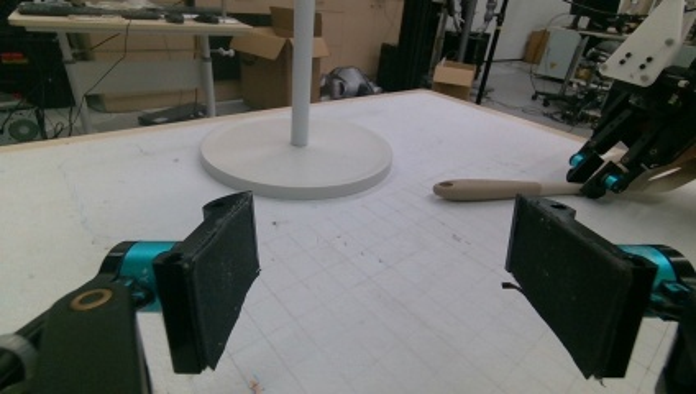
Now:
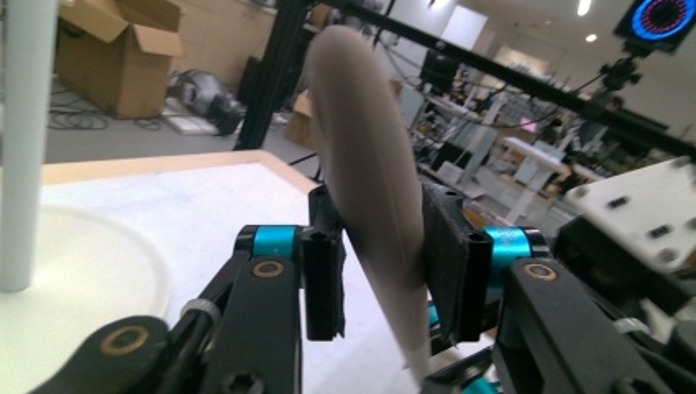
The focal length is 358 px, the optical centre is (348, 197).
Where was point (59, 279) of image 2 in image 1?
[321, 143]
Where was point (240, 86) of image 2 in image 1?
[378, 74]
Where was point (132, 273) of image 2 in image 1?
[361, 140]
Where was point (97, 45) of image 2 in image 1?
[266, 65]
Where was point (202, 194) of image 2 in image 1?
[388, 110]
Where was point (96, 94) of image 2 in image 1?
[270, 105]
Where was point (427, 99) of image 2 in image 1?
[585, 34]
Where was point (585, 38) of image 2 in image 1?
out of view
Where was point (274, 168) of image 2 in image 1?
[438, 95]
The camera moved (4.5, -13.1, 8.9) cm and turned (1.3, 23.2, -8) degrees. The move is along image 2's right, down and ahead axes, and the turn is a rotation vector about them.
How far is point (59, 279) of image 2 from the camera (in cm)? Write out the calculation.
In image 1: (321, 143)
Lens distortion: small
Corrected for the turn = (321, 143) rotated by (-1.3, -23.2, 8) degrees = (171, 131)
Disparity in y = 131 - 279 = -148 px
Pixels from centre = 131 - 197 = -66 px
Depth = (focal length · move down - pixels from centre · move ahead) / disparity = (358 · (-13.1) - (-66) · 8.9) / (-148) = (-4689.8 - (-587.4)) / (-148) = -4102.4 / (-148) = 27.7 cm
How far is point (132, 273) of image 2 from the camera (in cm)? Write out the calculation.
In image 1: (361, 140)
Lens distortion: small
Corrected for the turn = (361, 140) rotated by (-1.3, -23.2, 8) degrees = (219, 137)
Disparity in y = 137 - 273 = -136 px
Pixels from centre = 137 - 197 = -60 px
Depth = (focal length · move down - pixels from centre · move ahead) / disparity = (358 · (-13.1) - (-60) · 8.9) / (-136) = (-4689.8 - (-534)) / (-136) = -4155.8 / (-136) = 30.6 cm
